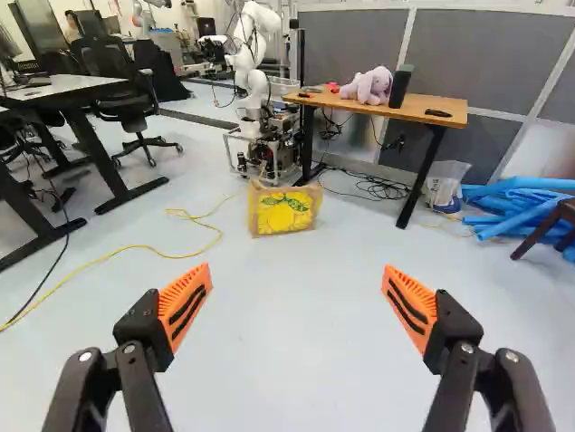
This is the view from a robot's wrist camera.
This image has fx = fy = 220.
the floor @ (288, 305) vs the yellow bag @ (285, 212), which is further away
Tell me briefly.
The yellow bag, I'd say.
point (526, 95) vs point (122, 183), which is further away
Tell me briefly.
Point (122, 183), I'd say.
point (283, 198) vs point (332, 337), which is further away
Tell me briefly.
Point (283, 198), I'd say.
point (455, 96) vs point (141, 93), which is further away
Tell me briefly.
Point (141, 93), I'd say.
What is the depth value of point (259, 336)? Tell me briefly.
0.93 meters from the camera.
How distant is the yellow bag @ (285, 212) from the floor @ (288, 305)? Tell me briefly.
They're about 0.58 meters apart.
